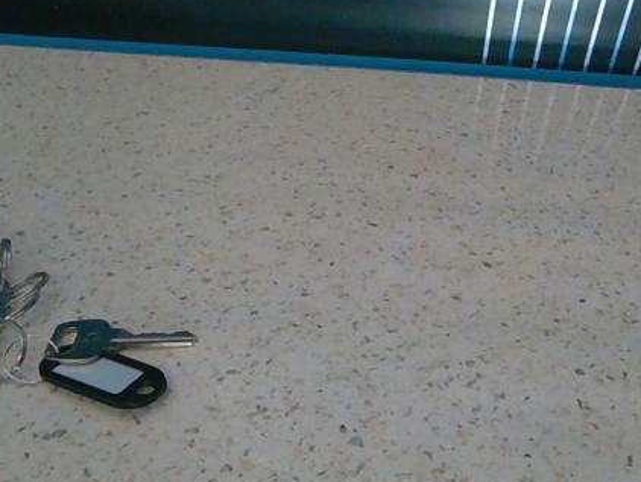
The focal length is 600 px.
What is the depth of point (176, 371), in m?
0.219
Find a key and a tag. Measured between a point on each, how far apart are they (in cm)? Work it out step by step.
Key: at (82, 341), depth ≈ 22.1 cm
Tag: at (119, 382), depth ≈ 21.0 cm
Gap in the image plane ≈ 2.4 cm
Depth gap = 22.1 - 21.0 = 1.1 cm
Distance = √(gap in the image plane² + depth gap²) = √(2.4² + 1.1²) = 2.6 cm
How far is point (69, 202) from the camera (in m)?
0.280
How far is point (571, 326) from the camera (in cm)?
24.5
